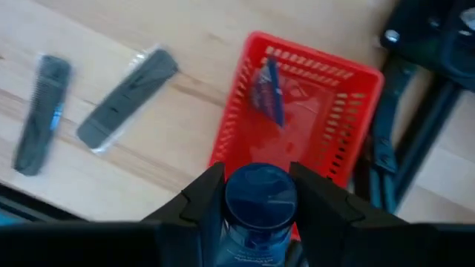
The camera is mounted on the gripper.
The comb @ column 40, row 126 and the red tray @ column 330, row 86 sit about 11.8 inches from each other.
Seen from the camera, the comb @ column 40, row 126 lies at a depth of 9.7 inches.
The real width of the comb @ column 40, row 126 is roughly 1.2 inches.
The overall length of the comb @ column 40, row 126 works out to 5.0 inches.
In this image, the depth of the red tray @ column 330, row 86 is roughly 9.4 inches.
